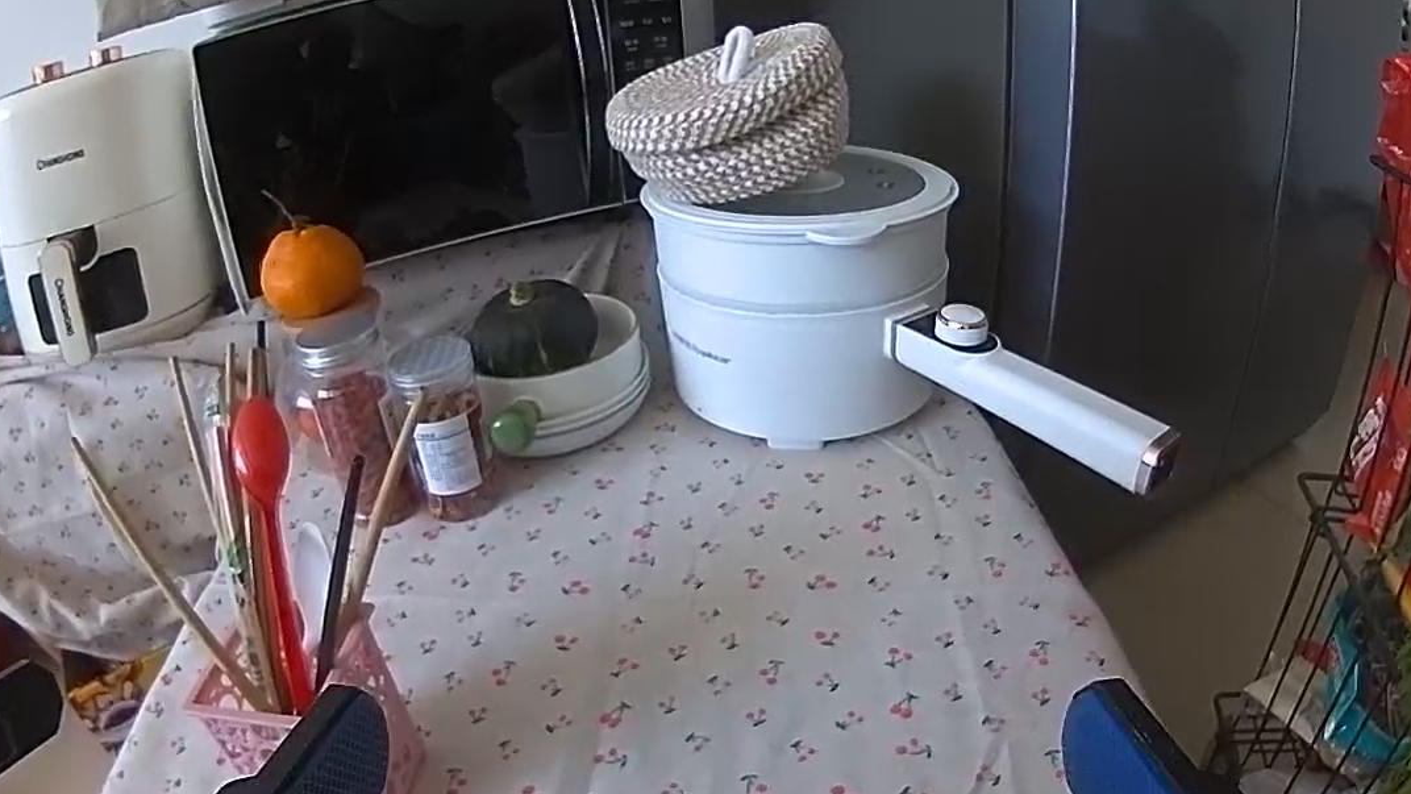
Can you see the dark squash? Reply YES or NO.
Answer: YES
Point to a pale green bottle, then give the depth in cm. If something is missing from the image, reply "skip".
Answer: skip
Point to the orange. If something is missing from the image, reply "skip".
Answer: (311, 273)
